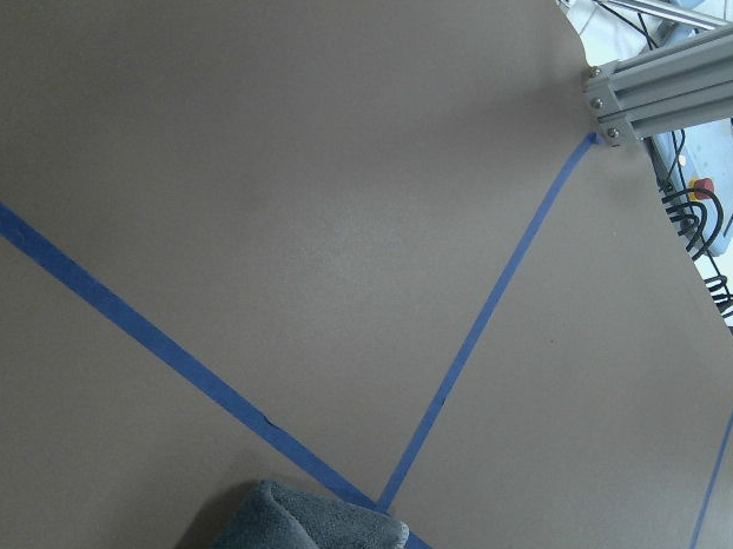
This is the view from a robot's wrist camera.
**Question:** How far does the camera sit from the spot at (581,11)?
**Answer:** 638 millimeters

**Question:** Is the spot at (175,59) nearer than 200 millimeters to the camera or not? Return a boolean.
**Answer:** False

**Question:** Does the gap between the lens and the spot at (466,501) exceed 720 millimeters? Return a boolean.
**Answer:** False

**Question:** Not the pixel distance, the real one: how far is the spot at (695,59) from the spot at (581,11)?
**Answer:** 280 millimeters

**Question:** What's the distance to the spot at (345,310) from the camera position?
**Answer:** 322 millimeters

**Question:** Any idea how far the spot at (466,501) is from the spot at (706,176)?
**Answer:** 640 millimeters

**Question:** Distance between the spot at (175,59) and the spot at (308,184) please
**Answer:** 92 millimeters

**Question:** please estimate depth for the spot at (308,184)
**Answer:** 309 millimeters

